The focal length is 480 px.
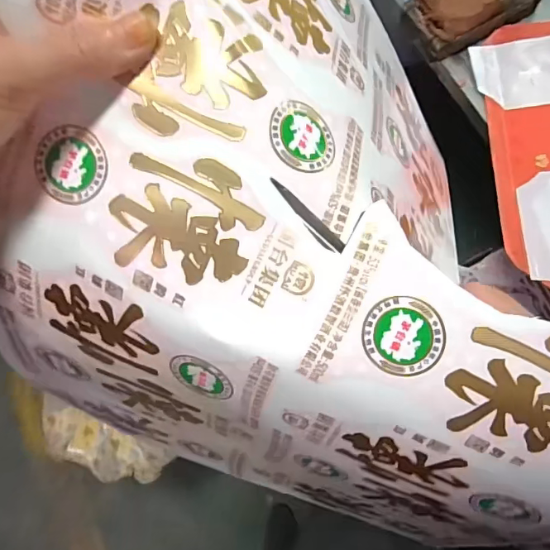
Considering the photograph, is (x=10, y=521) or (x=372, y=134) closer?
(x=372, y=134)

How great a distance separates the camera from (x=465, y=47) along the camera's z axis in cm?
79.2

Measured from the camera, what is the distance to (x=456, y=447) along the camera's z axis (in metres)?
0.204

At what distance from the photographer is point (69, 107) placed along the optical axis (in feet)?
0.741

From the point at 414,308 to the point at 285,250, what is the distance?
0.204 feet

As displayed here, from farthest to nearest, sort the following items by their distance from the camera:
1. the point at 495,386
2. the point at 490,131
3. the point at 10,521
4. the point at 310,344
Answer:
1. the point at 10,521
2. the point at 490,131
3. the point at 310,344
4. the point at 495,386

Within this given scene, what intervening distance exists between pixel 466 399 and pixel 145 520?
1395 millimetres

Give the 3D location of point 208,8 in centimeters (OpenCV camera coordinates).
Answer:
(-2.6, -11.4, 20.9)

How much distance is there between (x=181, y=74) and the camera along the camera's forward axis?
0.213m

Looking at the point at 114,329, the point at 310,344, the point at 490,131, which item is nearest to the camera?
the point at 310,344

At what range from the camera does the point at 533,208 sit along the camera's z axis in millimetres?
705

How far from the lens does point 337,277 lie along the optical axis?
0.204 meters

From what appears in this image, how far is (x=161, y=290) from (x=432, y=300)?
0.120 metres

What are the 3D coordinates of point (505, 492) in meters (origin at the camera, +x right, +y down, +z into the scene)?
(0.110, 0.103, 0.214)

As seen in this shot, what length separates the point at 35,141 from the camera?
0.233m

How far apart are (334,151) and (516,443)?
0.153 m

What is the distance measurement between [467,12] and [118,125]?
81.1 cm

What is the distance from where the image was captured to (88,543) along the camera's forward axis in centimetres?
144.1

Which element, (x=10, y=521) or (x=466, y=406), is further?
(x=10, y=521)

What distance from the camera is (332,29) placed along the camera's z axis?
268mm

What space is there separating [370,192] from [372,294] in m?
0.063

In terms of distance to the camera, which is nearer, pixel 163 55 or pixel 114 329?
pixel 163 55

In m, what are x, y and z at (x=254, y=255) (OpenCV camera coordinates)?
(-0.007, -0.009, 0.218)
